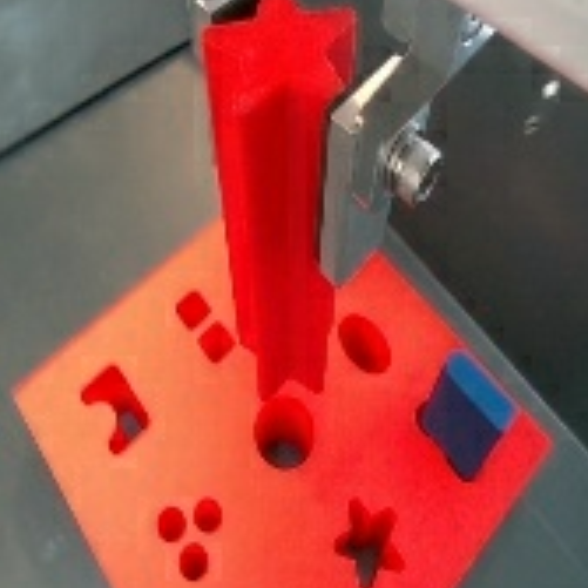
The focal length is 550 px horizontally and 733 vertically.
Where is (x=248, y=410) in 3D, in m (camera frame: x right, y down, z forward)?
(-0.028, 0.052, 0.328)

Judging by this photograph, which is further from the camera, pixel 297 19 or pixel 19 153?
pixel 19 153

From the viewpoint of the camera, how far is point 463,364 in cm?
29.1

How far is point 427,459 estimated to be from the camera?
1.056ft

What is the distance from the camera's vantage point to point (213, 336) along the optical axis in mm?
353

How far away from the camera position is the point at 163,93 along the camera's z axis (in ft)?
1.691

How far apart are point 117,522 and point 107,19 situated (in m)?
0.367

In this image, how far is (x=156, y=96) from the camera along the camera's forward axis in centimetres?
51.3

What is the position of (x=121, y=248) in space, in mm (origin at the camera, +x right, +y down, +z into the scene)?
(-139, -28, 436)

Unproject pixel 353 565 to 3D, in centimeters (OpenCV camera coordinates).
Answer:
(3.2, 10.8, 29.3)

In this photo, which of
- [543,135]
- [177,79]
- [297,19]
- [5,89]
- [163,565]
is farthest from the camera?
[177,79]

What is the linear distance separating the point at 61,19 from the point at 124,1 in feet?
0.200

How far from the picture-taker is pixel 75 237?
43.7cm

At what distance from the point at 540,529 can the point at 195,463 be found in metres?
0.224

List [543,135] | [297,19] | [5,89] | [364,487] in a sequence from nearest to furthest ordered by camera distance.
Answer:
[297,19], [364,487], [543,135], [5,89]

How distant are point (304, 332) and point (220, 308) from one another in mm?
198

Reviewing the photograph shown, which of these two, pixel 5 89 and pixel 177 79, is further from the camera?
pixel 177 79

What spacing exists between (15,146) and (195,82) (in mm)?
169

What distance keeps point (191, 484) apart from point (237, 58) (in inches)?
9.01

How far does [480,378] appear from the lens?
0.287m

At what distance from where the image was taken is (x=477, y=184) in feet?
1.281

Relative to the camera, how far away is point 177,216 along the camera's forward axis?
0.453 meters

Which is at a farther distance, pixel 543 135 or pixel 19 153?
pixel 19 153
